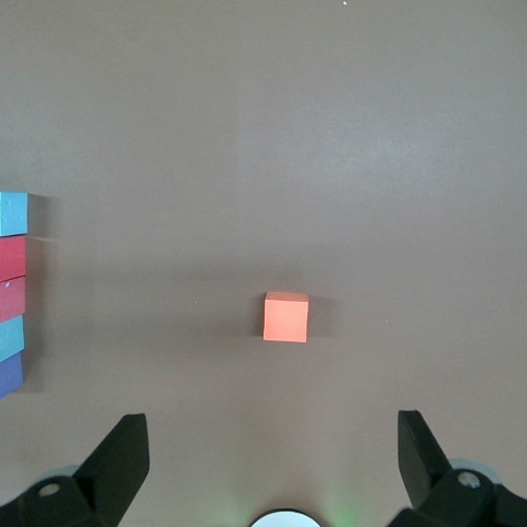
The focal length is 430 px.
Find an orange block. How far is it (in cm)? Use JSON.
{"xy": [284, 307], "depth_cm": 60.4}
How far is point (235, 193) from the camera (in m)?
0.64
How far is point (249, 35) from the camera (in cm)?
60.2
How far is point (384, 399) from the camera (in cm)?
68.8
